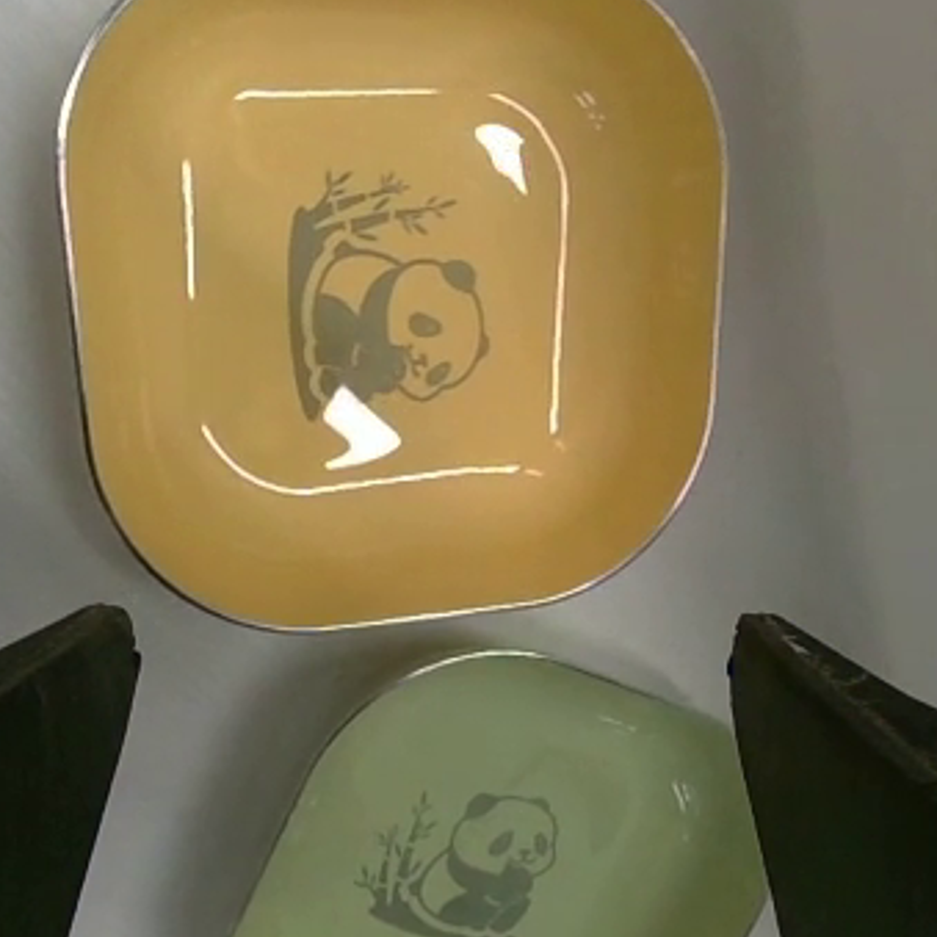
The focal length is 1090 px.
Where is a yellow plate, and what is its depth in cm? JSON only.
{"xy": [396, 183], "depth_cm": 25.2}
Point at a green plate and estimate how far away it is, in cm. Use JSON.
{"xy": [501, 910], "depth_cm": 31.7}
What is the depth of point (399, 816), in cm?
29.8
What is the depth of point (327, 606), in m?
0.248
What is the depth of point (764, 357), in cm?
29.8
